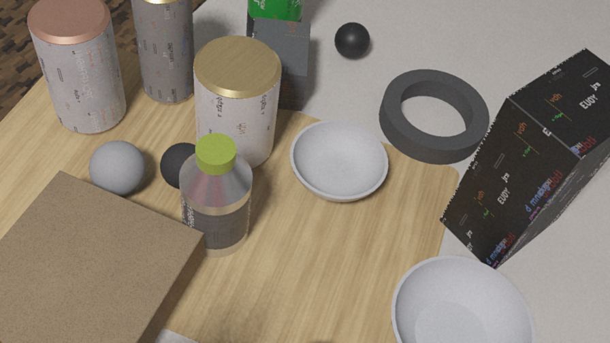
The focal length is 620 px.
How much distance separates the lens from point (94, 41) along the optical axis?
512mm

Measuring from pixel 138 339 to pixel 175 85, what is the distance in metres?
0.261

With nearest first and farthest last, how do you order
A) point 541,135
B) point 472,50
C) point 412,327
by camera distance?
1. point 541,135
2. point 412,327
3. point 472,50

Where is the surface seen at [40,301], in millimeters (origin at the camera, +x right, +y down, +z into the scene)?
(-192, 95, 451)

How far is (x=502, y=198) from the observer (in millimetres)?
500

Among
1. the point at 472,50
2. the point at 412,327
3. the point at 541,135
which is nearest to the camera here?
the point at 541,135

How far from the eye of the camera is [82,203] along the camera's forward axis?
0.503 m

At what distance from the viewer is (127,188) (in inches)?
21.11

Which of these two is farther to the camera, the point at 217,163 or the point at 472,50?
the point at 472,50

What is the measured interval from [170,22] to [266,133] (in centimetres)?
12.7

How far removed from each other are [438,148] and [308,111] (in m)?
0.139

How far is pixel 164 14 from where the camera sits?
1.751 ft

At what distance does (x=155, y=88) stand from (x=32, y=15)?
5.29 inches

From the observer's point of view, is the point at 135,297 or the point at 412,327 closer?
the point at 135,297

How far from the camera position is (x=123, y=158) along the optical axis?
0.528 m

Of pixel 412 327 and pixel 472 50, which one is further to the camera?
pixel 472 50

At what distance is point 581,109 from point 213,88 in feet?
0.917

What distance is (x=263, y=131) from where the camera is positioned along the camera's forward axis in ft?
1.814

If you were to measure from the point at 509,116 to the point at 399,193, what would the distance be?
0.548 ft

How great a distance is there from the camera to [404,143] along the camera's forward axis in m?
0.615

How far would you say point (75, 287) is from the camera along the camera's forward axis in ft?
1.512

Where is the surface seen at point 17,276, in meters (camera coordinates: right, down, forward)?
(-0.213, 0.078, 0.461)

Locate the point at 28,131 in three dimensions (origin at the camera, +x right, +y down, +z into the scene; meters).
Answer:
(-0.263, -0.038, 0.591)
